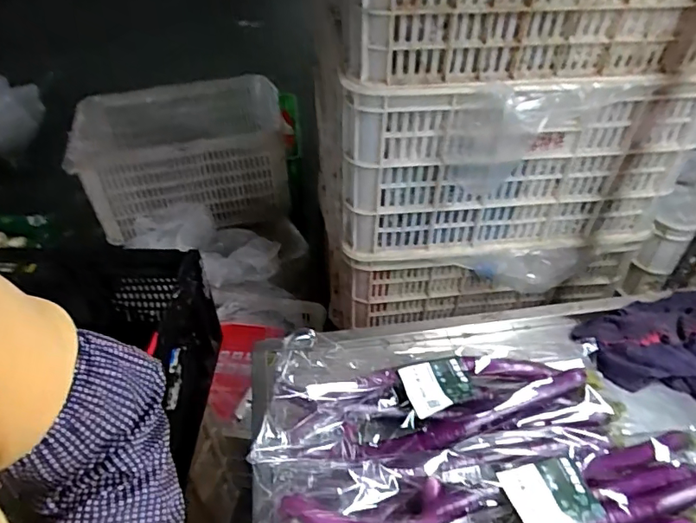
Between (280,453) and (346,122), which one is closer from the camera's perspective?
(280,453)

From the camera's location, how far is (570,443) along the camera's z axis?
54.2 centimetres

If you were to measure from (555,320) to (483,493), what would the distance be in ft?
1.106

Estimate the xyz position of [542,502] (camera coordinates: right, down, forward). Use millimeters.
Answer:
(174, 215, 455)

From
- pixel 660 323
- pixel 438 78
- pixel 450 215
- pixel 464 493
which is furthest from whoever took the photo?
pixel 450 215

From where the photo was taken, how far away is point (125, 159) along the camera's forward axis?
4.936 feet

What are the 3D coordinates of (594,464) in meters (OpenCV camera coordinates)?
(0.243, 0.199, 0.502)

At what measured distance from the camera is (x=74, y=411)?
0.306 metres

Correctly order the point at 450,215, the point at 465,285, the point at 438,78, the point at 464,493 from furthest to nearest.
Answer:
the point at 465,285 → the point at 450,215 → the point at 438,78 → the point at 464,493

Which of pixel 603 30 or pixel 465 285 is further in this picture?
pixel 465 285

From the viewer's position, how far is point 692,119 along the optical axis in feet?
2.757

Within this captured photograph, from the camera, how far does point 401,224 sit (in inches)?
35.51

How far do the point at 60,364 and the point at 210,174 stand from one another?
4.407 feet

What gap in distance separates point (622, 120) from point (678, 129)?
0.117 meters

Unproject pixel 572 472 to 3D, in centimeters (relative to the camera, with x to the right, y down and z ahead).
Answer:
(21.0, 19.7, 47.6)

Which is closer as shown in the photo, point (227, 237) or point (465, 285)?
point (465, 285)

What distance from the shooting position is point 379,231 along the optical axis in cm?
92.2

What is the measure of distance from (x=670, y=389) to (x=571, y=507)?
0.285m

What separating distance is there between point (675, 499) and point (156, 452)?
1.562 feet

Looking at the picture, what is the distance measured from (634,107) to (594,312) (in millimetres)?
342

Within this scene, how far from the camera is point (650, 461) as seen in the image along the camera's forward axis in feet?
1.692

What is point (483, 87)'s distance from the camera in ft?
2.372

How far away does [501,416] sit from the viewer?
561 millimetres
